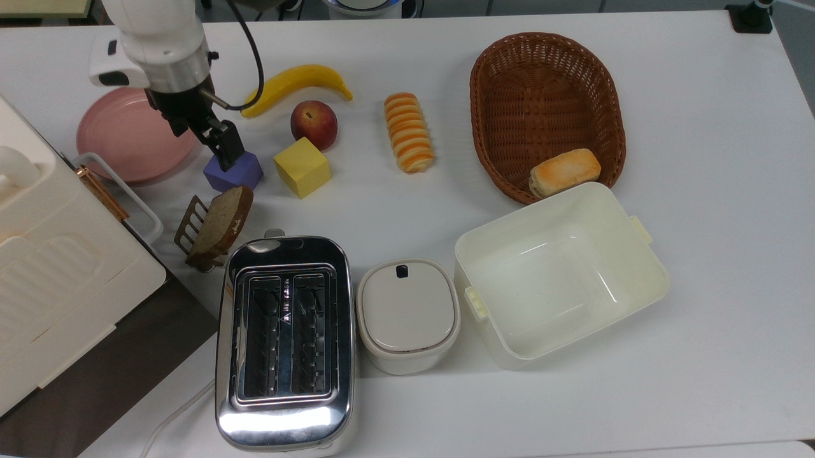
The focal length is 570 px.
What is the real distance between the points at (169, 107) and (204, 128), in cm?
5.6
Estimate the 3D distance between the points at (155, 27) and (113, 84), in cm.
11.4
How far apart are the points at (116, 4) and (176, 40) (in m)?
0.066
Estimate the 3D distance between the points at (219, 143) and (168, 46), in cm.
15.6
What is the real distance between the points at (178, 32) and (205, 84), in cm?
9.8
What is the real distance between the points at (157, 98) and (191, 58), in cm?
8.6
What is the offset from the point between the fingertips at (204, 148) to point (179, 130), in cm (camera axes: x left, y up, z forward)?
3.6, 2.6, 0.2
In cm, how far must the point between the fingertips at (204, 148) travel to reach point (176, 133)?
4.5
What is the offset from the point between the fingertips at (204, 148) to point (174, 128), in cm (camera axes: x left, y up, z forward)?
3.9, 2.7, -0.9
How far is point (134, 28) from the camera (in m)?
0.556
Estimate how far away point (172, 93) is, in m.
0.656
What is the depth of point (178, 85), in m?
0.633
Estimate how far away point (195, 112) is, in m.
0.690
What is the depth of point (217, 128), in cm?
71.0
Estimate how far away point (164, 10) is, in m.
0.547
